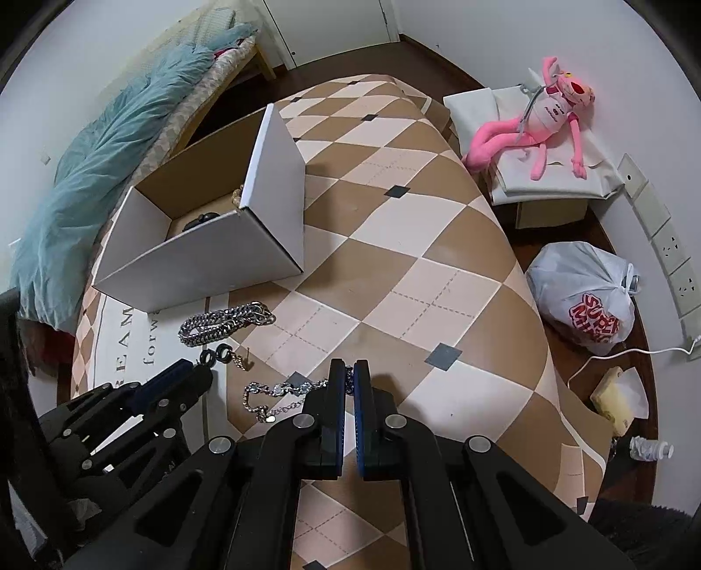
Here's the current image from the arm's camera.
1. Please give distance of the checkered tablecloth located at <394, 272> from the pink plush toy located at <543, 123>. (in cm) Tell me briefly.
Straight line: 64.0 centimeters.
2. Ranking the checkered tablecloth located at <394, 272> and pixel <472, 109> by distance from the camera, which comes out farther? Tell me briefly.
It's pixel <472, 109>.
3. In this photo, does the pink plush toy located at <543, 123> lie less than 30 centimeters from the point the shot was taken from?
no
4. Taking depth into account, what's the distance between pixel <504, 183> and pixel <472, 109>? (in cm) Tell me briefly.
Around 30.4 centimeters.
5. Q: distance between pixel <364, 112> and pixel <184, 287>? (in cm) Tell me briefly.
My estimate is 24.8 centimeters.
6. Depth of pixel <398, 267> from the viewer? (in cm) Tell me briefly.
About 16.1 centimeters.
